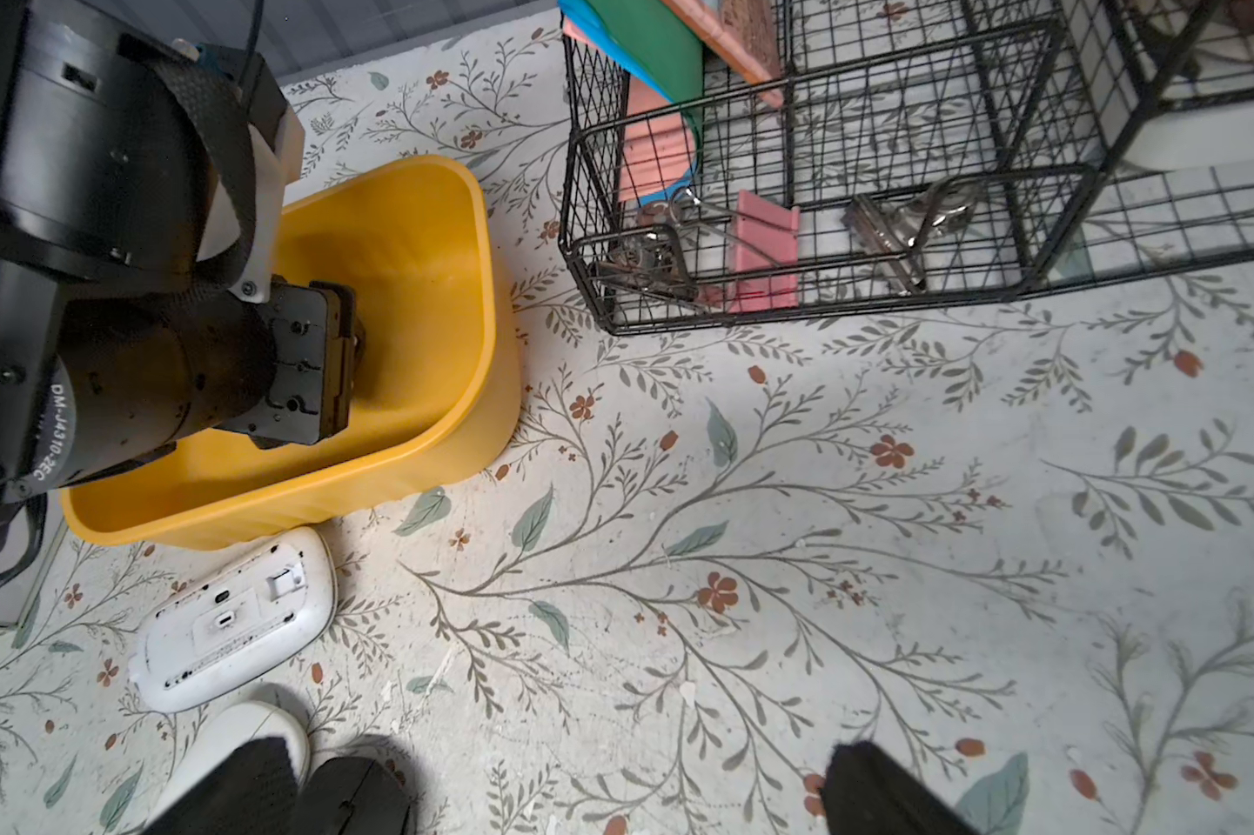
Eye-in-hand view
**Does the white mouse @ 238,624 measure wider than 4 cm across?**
yes

